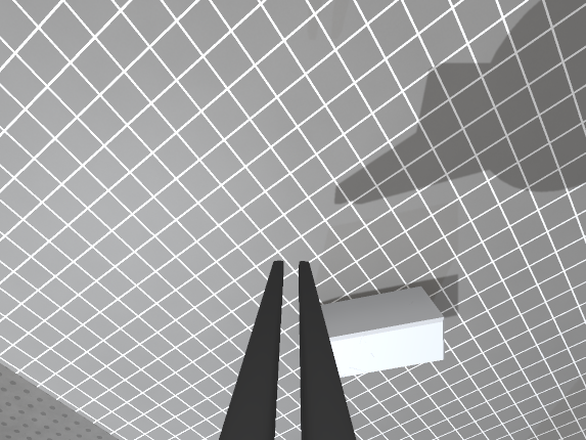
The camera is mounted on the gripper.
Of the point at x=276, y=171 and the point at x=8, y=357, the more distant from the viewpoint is the point at x=8, y=357.
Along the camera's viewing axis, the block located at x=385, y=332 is 6.0 inches out.
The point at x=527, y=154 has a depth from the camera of 5.9 inches.
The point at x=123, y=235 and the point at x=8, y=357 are 5.1 inches apart.
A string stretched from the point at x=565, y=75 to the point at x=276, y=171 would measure 5.6 inches.
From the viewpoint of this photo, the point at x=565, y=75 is 5.3 inches away.
